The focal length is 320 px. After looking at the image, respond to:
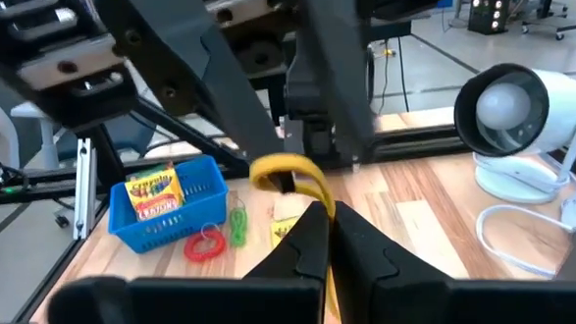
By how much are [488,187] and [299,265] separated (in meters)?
0.476

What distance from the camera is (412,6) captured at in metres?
0.149

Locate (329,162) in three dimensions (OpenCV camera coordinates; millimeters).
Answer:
(69, 1, 532)

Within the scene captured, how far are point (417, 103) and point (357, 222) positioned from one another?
2.816 metres

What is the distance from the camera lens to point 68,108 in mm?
137

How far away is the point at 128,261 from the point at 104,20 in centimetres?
40.3

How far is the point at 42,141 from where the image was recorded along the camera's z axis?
4.514 feet

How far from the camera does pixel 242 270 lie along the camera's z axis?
0.388 m

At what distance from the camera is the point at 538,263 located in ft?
1.121

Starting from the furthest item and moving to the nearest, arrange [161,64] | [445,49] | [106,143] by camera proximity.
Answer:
[445,49], [106,143], [161,64]

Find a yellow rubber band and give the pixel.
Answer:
[295,174]

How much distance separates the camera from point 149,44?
0.347 feet

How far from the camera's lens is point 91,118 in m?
0.141

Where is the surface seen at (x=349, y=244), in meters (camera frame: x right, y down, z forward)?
(0.015, 0.019, 0.074)

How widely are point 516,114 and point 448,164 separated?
150 mm

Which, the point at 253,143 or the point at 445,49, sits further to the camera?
the point at 445,49

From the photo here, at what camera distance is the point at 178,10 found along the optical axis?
0.094 meters

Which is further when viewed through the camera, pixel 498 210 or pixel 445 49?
pixel 445 49
